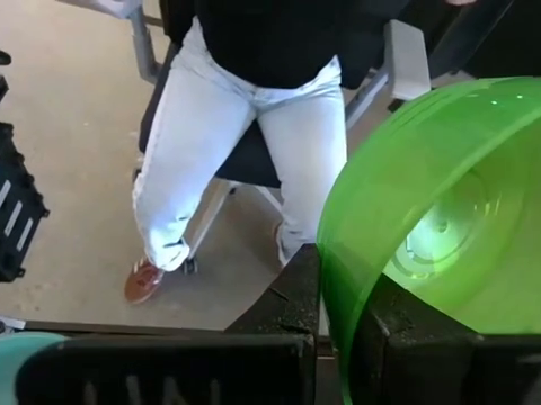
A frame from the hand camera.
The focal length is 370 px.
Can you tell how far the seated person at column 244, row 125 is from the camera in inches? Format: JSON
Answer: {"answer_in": 34.5}
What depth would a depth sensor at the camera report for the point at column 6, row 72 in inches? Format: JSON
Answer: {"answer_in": 62.6}
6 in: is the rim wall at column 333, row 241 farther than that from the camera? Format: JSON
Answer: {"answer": false}
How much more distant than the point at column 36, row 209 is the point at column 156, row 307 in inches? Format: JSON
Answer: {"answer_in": 25.6}
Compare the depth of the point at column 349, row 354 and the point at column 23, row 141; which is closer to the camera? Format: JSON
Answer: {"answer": "point at column 349, row 354"}
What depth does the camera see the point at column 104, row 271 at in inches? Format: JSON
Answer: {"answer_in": 48.0}
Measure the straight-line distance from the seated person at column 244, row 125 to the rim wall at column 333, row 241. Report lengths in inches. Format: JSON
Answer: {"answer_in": 31.8}
